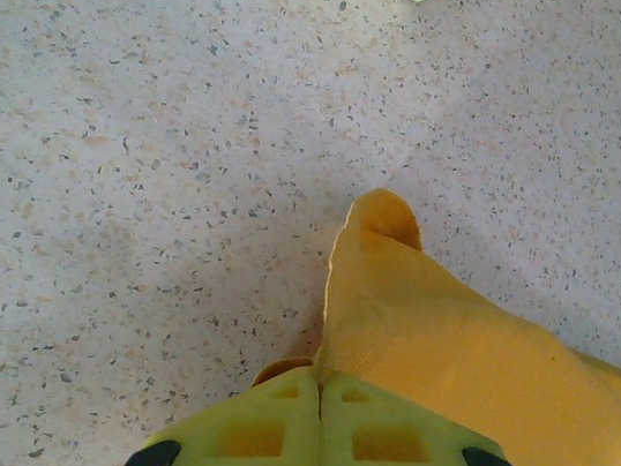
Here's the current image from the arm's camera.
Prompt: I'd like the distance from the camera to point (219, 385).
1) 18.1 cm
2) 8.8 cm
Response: 1) 18.1 cm

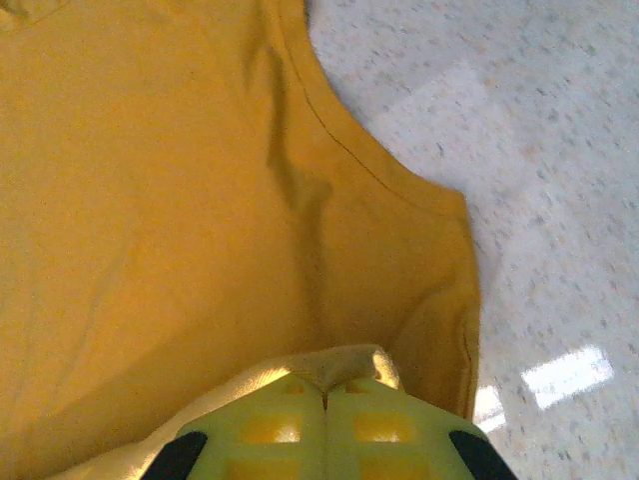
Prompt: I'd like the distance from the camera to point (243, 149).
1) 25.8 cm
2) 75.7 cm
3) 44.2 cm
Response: 1) 25.8 cm

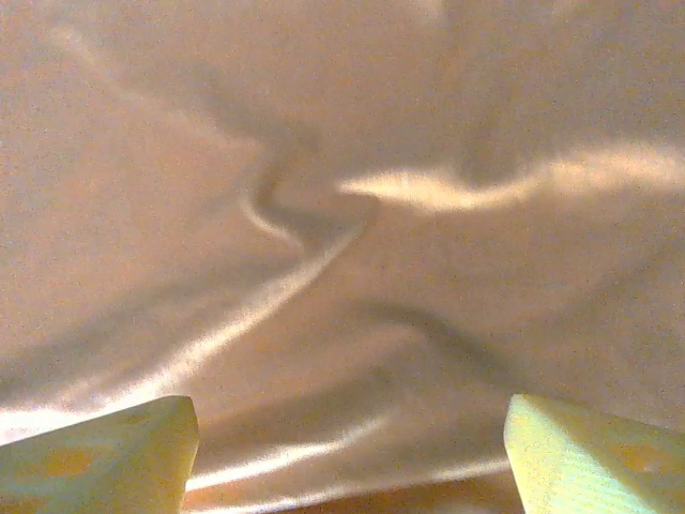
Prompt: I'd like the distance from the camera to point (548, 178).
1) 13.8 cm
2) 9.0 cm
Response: 1) 13.8 cm

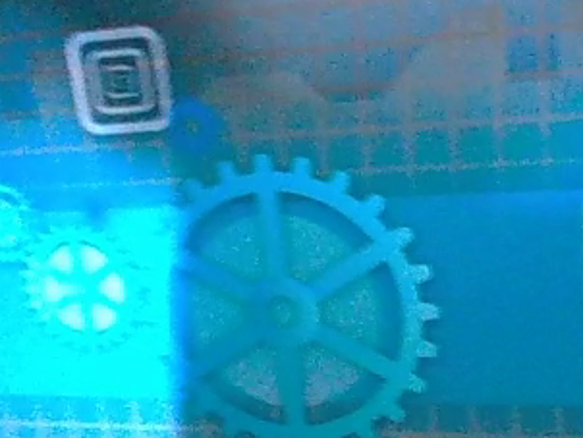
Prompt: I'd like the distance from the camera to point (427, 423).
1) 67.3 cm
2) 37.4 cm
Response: 1) 67.3 cm

